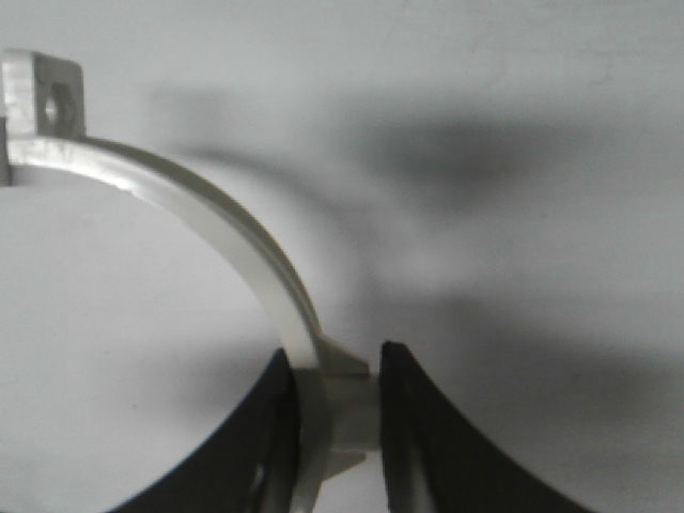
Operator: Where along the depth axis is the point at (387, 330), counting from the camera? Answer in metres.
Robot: 0.158 metres
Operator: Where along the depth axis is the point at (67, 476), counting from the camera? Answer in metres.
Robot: 0.164 metres
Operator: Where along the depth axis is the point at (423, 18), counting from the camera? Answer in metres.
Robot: 0.148 metres
